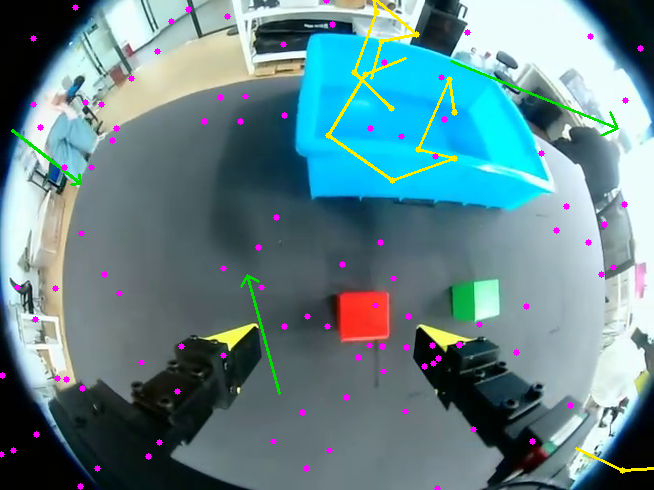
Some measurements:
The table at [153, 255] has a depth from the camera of 5.7 inches.
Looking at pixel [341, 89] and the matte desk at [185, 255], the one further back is pixel [341, 89].
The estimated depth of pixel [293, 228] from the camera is 6.3 inches.
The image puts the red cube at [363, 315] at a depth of 4.9 inches.
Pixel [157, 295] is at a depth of 5.4 inches.
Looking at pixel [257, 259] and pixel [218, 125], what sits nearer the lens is pixel [257, 259].
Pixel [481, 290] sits 5.2 inches from the camera.
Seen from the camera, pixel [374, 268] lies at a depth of 6.2 inches.
